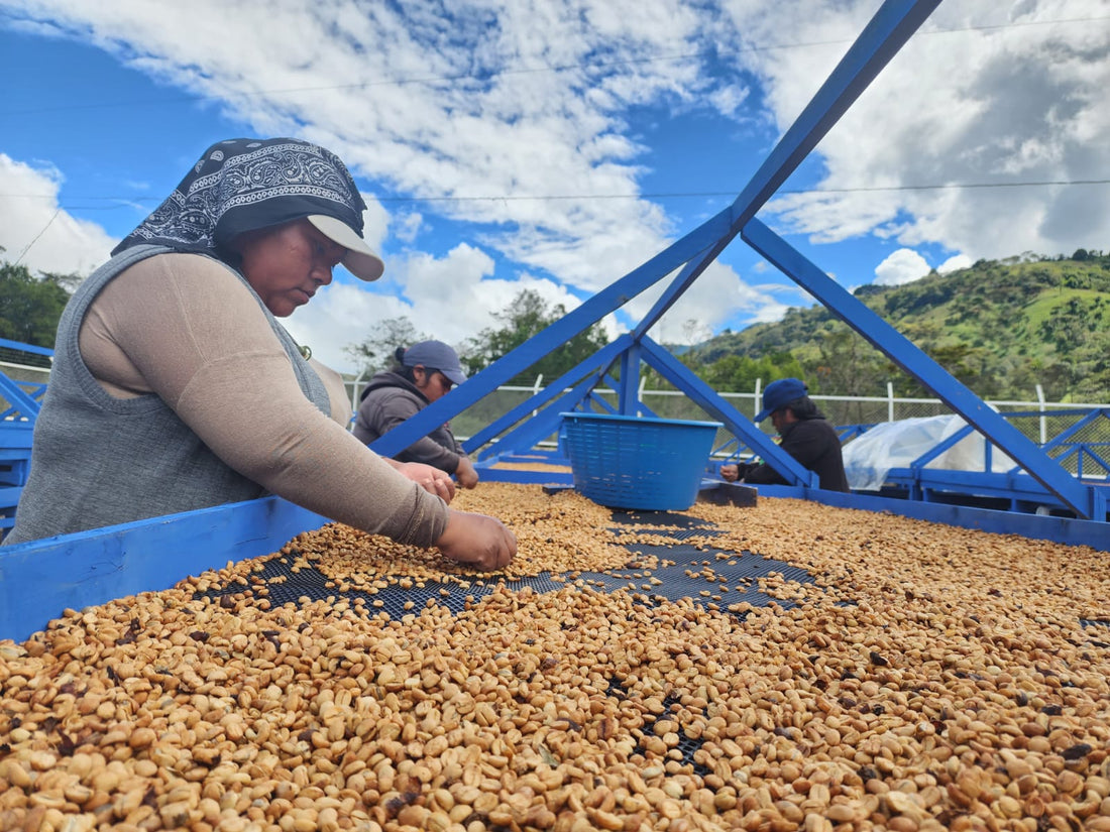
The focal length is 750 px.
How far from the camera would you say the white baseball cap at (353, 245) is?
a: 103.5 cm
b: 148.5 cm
a

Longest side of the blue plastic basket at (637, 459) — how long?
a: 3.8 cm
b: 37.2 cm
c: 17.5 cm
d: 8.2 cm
b

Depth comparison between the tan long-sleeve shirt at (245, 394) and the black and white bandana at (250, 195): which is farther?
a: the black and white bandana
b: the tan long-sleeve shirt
a

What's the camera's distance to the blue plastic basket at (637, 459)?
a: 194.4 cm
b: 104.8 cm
a

